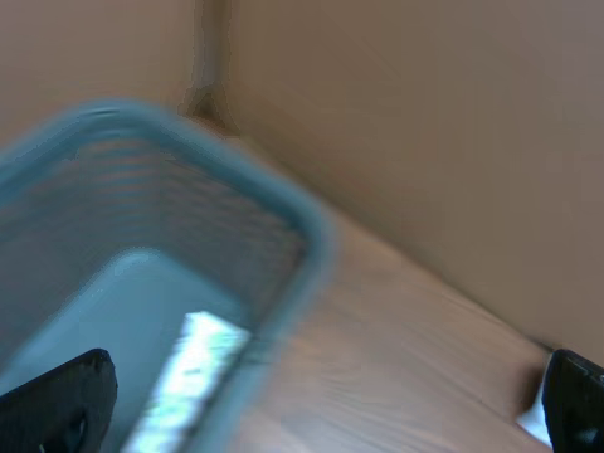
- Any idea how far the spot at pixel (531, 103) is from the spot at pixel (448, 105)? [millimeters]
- About 104 mm.
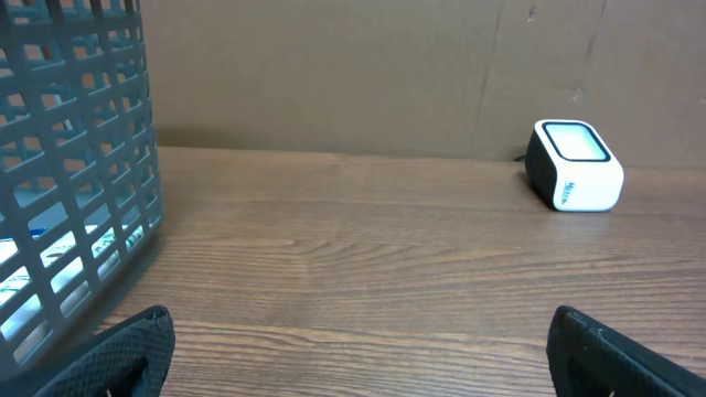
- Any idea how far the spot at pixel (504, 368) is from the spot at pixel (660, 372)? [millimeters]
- About 244 mm.
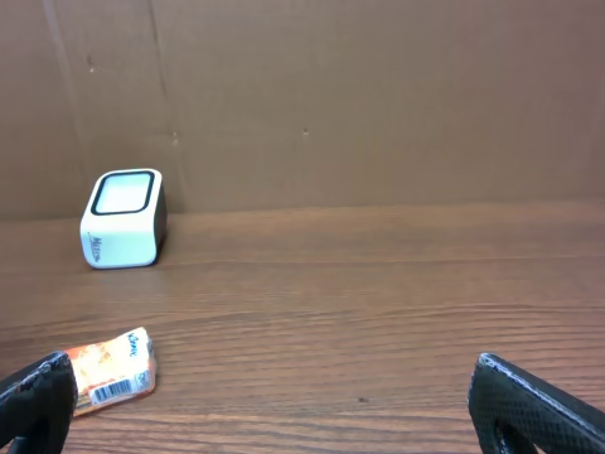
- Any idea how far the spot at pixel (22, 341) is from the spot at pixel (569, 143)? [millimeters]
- About 740 mm.
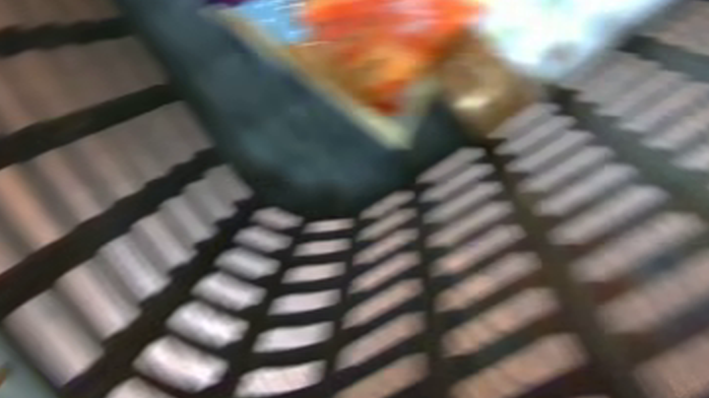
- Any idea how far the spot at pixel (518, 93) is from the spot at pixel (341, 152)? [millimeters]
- About 89 mm.
